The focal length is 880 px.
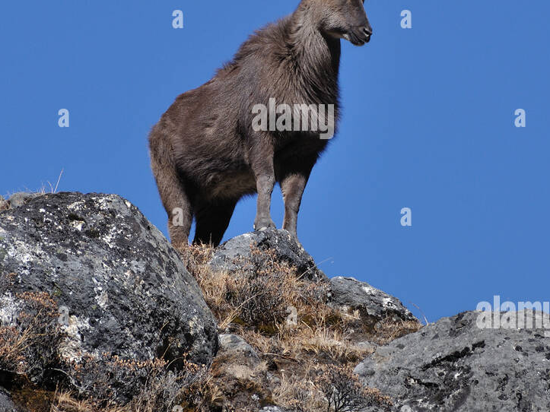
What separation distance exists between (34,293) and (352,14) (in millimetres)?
6909

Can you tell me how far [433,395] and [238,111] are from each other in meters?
6.26

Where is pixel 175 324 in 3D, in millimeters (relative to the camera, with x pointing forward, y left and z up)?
(6879, 767, -908)

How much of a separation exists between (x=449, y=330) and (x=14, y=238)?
358 cm

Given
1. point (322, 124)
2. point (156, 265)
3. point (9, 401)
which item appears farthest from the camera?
point (322, 124)

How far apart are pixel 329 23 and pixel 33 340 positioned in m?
7.18

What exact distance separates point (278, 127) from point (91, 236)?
5.07 metres

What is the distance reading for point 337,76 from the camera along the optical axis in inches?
480

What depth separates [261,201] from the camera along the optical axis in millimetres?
11396

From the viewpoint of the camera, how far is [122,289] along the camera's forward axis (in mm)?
6666

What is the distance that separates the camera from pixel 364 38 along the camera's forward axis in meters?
11.8

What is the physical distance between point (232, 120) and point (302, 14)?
182 cm

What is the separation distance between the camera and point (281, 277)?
8.99 m

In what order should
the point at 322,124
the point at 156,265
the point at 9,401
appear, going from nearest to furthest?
the point at 9,401 < the point at 156,265 < the point at 322,124

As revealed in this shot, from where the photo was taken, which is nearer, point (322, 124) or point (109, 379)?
point (109, 379)

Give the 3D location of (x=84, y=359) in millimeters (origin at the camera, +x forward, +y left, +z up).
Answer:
(6321, 1345, -1082)

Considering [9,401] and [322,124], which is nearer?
[9,401]

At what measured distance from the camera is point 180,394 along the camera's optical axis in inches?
260

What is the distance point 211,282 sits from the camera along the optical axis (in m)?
8.61

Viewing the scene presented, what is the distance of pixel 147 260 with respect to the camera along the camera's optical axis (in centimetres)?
703

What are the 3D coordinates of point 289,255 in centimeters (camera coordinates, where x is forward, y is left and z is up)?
(988, -16, -54)

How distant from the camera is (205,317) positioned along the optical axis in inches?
289
